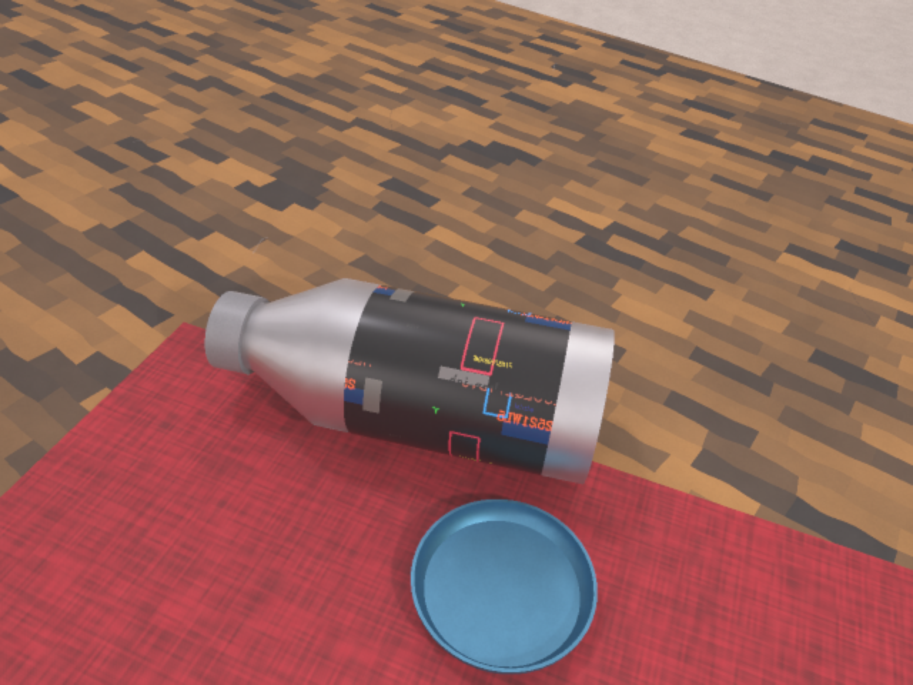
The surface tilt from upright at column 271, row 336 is 42 degrees.
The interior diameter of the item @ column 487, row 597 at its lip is 6 centimeters.
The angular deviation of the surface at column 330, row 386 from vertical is 22 degrees.
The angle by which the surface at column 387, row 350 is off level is 35 degrees.
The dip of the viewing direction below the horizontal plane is 43 degrees.
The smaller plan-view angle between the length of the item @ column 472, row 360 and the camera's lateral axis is 13 degrees.
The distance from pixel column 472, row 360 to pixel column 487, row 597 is 8 centimeters.
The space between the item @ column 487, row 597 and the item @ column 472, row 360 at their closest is 1 centimeter.
